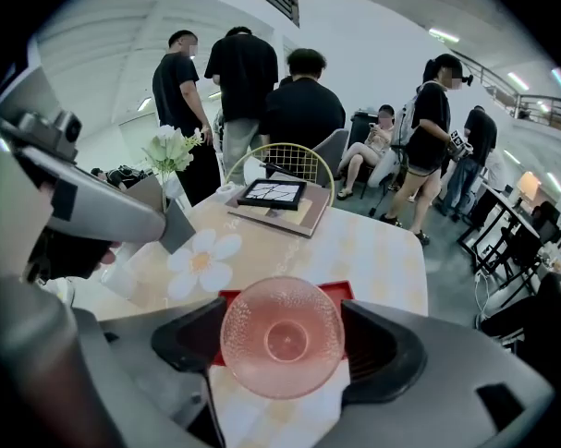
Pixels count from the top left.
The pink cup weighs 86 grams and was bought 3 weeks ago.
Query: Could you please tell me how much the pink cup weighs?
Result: The pink cup weighs 86 grams.
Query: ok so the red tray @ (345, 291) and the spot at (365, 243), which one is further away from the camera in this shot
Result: The spot at (365, 243)
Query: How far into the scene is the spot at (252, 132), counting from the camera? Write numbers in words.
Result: Ninety-two centimetres
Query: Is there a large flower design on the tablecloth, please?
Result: Yes, there is a large flower design on the tablecloth.
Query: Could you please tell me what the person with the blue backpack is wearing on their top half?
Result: The backpack is actually white or light grey rather than blue, and the person wearing it has on a dark top.
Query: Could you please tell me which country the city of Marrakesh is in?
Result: Morocco
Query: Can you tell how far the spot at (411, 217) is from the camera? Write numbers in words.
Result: One hundred twenty-eight centimetres
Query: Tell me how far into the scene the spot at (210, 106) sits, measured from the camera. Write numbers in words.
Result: One hundred seventy centimetres
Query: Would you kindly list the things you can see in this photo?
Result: I can see a translucent pink cup, gripper jaws, a red object beneath the cup, a table with a patterned cloth, a dark-framed item on a flat book-like object, a yellow wire-backed chair, white flowers, a lamp and several people.
